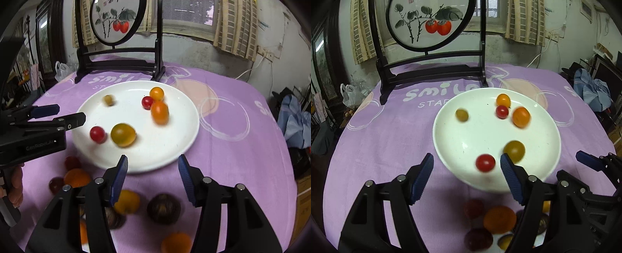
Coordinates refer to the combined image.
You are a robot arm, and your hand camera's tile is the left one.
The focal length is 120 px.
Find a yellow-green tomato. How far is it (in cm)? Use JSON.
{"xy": [123, 134], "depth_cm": 18.1}
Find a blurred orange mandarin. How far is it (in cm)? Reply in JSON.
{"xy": [159, 113], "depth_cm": 21.8}
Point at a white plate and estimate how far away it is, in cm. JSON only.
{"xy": [171, 155], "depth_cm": 16.9}
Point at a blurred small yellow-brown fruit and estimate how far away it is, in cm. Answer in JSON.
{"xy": [108, 99], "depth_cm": 26.5}
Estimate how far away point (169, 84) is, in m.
0.359
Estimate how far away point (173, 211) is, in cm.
12.0
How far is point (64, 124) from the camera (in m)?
0.103
